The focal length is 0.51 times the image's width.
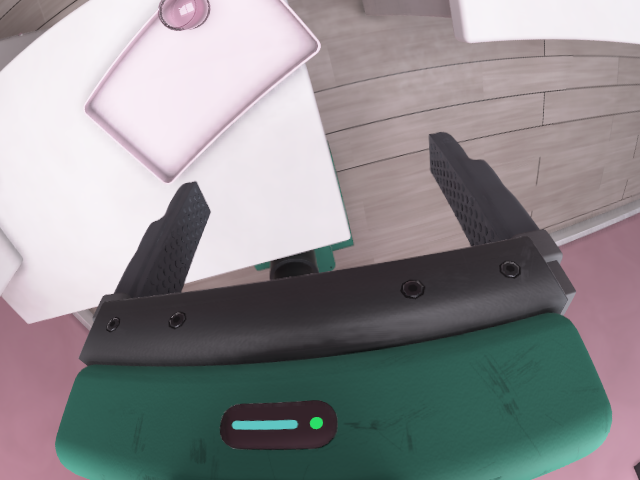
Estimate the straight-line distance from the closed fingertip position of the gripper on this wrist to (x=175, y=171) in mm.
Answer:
456

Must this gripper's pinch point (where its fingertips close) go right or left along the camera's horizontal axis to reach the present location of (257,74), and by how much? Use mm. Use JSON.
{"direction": "left", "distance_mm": 91}

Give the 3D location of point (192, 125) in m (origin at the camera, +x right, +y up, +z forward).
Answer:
(-0.206, 0.185, 0.479)

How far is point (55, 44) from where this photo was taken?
34.1 centimetres

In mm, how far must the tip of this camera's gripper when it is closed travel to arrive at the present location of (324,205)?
462

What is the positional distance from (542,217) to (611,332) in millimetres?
814

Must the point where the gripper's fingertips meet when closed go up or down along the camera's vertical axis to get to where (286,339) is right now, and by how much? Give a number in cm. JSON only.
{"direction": "down", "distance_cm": 4.9}

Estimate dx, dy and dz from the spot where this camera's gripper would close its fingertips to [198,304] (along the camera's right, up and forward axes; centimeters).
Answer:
(-2.3, -4.6, -8.1)

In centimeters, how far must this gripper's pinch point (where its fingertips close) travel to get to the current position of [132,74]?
45.0

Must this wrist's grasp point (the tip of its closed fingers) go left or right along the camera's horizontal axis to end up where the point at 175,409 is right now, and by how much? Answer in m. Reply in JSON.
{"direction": "left", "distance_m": 0.022}

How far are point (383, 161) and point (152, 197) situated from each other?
1.03 m

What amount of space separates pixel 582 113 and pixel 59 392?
3.25 m

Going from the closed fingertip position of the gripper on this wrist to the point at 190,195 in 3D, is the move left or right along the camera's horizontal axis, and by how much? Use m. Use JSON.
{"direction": "left", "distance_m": 0.056}

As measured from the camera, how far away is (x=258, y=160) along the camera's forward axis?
0.54m

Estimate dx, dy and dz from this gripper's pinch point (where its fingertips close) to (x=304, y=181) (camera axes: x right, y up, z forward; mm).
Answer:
(-24, 73, 424)

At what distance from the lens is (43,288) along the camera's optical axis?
0.65 m

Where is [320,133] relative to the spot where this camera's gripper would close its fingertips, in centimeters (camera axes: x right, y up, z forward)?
(0.5, 14.5, 37.2)

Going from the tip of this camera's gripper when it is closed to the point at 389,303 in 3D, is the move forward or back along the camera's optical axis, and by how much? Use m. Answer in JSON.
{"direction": "back", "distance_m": 0.091}

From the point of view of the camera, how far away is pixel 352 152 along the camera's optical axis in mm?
1317

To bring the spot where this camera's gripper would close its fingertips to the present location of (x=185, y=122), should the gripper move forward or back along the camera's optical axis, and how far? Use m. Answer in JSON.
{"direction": "forward", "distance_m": 0.324}
